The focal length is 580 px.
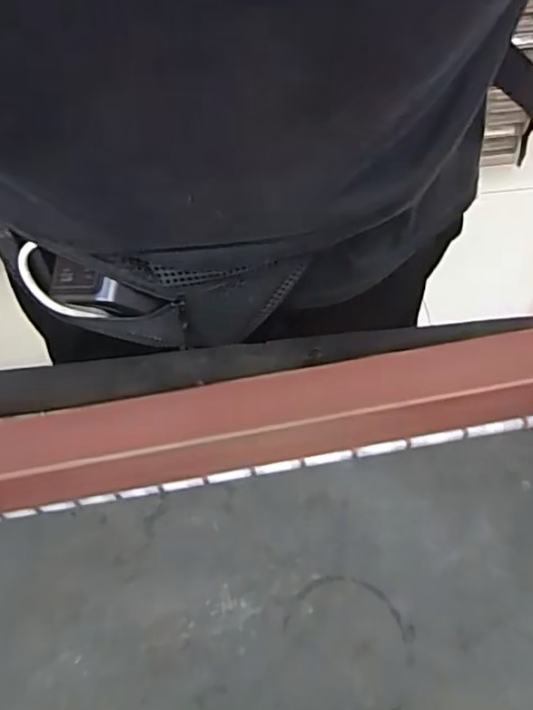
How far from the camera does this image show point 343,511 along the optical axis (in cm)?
31.8

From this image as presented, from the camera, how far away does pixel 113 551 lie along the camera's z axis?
312mm

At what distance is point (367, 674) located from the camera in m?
0.282

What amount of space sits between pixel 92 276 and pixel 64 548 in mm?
146

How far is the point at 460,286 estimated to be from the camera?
0.613 m

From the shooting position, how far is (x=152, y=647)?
29.0 cm

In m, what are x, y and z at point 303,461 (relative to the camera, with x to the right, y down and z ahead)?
(0.019, 0.054, 0.305)

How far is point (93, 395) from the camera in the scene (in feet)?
1.135

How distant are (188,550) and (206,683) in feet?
0.198

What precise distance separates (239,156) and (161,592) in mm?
218

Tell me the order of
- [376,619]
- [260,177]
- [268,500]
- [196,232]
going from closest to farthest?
[260,177]
[196,232]
[376,619]
[268,500]

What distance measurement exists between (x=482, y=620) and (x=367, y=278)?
238mm

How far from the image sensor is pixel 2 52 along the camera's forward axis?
0.160 metres

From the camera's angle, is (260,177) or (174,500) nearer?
(260,177)

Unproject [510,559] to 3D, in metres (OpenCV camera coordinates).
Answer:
(0.124, 0.103, 0.301)

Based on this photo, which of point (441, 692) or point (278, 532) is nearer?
point (441, 692)

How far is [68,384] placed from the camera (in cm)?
35.3

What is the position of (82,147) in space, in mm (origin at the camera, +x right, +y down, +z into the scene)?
(-64, -73, 198)

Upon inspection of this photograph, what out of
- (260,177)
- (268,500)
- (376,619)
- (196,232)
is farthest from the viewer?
(268,500)

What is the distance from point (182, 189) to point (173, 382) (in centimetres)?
15.5

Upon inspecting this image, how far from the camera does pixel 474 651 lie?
0.921 ft

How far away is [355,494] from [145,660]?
0.131 meters

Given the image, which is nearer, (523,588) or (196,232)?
(196,232)
